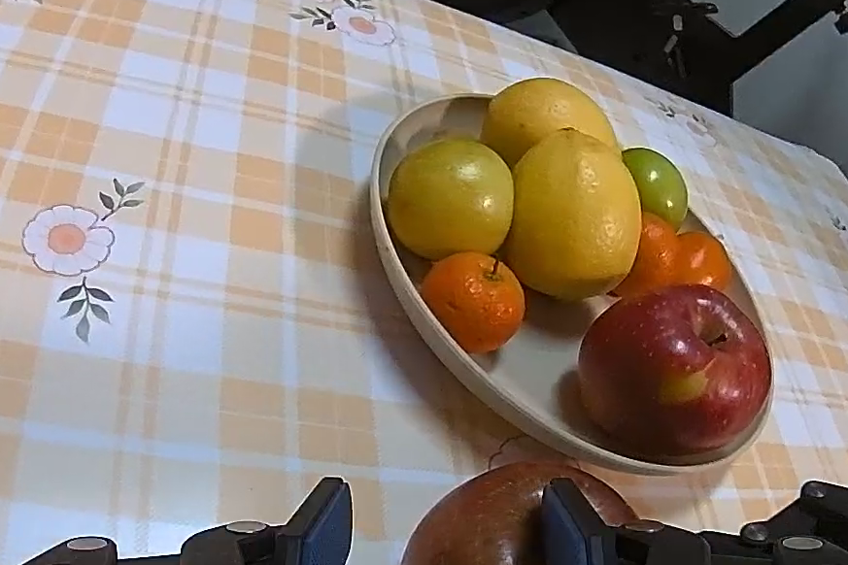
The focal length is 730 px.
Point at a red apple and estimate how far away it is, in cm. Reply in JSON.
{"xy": [671, 365], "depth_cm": 22.3}
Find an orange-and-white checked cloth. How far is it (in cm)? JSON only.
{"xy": [29, 265], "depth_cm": 19.9}
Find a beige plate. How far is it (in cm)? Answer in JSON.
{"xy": [542, 348], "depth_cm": 27.6}
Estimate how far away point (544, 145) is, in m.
0.265
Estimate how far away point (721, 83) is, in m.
1.190
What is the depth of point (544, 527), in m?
0.145
